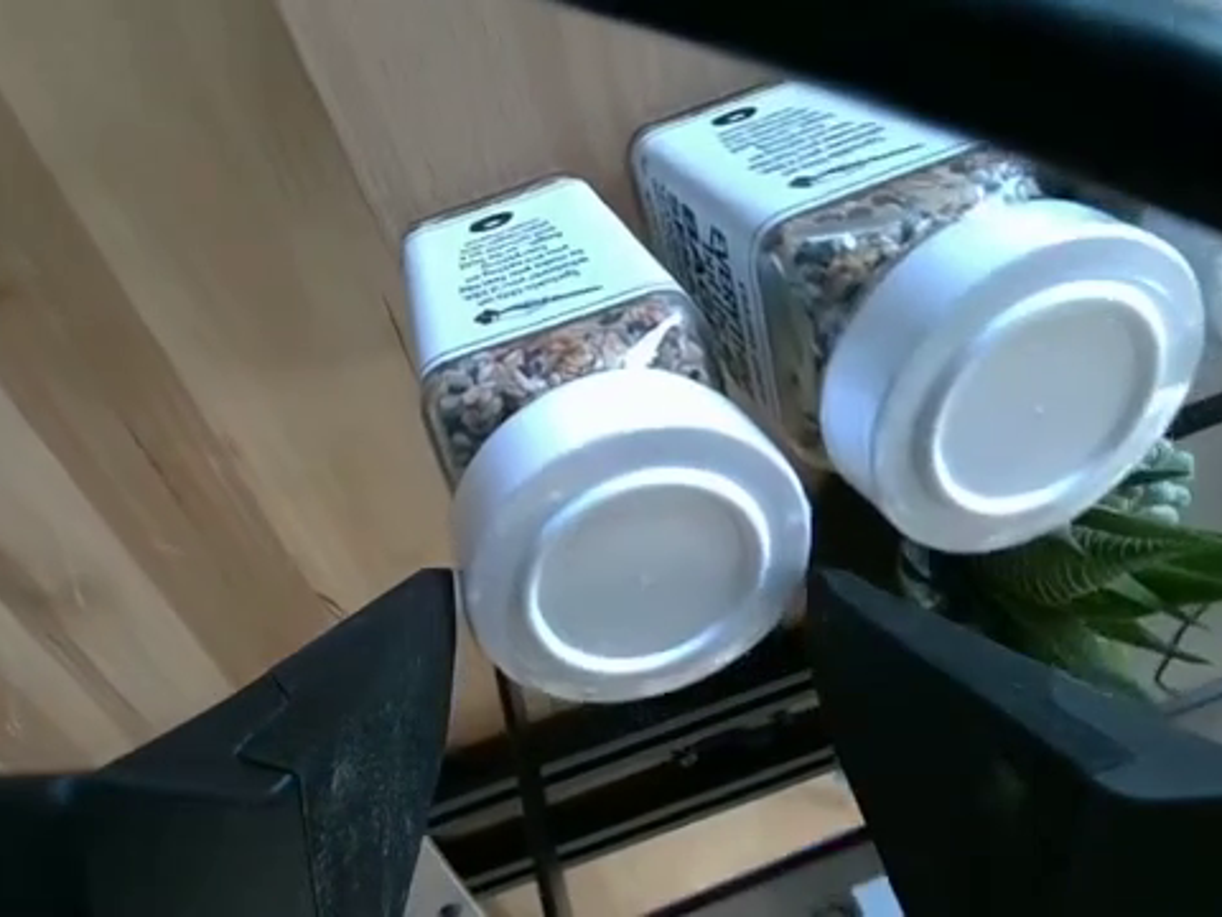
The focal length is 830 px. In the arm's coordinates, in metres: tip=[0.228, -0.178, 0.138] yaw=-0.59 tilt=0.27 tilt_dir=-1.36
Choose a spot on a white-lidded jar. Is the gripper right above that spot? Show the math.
White-lidded jar: at (604, 551)
Where the gripper would land: (631, 603)
Offset right in the picture ≈ -0.004 m
Offset up in the picture ≈ 0.009 m
Picture right, in the arm's axes = (cos(yaw), sin(yaw)) = (cos(-0.59), sin(-0.59)) = (0.831, -0.556)
Picture up, in the arm's axes = (-sin(yaw), cos(yaw)) = (0.556, 0.831)
Move = offset right × picture right + offset up × picture up = -0.004 × (0.831, -0.556) + 0.009 × (0.556, 0.831) = (0.002, 0.010) m
New position = tip + move = (0.228, -0.178) + (0.002, 0.010) = (0.230, -0.168) m
Length of the move = √(0.002² + 0.010²) = 0.010 m
Lined up (within 0.02 m)? 0.010 < 0.02, so yes
